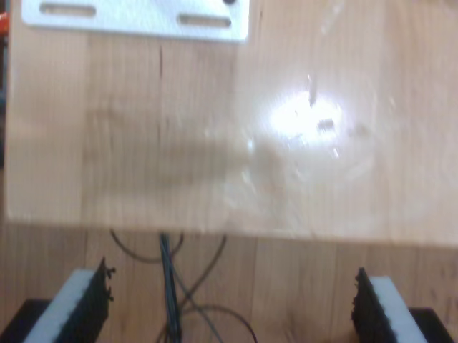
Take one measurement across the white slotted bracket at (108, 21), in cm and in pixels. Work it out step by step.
Actual size ≈ 13.4 cm
Edges: (23, 21), (248, 21)
Size in pixels = 248 - 23 = 225 px
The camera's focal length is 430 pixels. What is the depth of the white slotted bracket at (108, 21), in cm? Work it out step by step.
Depth = focal length * actual size / size in pixels = 430 * 13.4 / 225 = 25.6 cm
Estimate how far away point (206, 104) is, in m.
0.273
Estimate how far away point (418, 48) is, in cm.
28.4
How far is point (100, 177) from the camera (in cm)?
27.2
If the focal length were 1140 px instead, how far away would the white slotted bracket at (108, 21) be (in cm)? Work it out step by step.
Depth = focal length * actual size / size in pixels = 1140 * 13.4 / 225 = 67.9 cm
